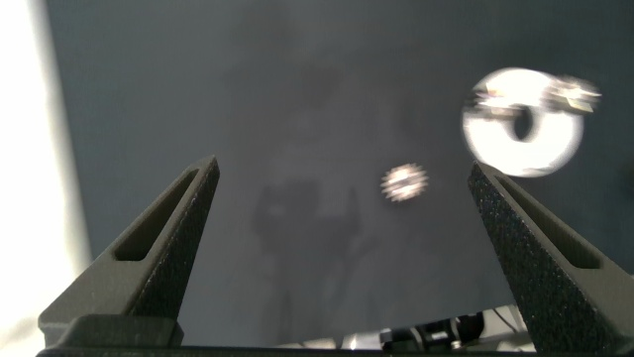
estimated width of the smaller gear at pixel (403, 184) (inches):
2.3
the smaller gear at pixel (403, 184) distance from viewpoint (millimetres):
422
